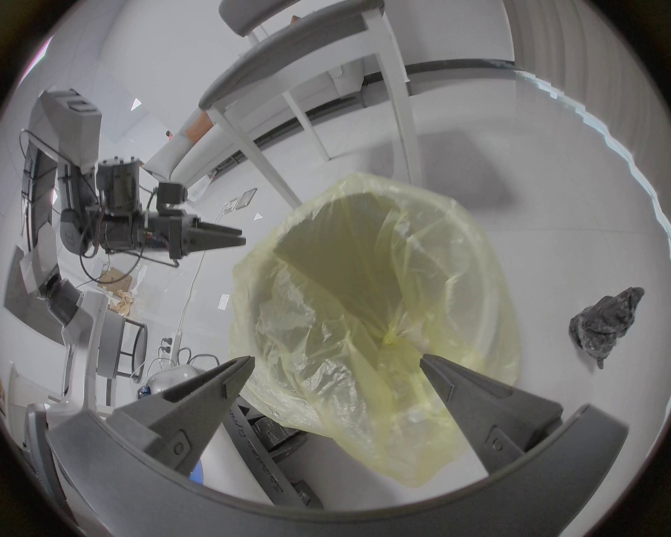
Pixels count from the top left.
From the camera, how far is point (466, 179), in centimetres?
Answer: ~39.6cm.
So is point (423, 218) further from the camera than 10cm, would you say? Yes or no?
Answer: Yes.
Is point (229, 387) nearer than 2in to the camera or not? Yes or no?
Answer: No.
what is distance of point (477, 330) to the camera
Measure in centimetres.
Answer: ~9.2cm.
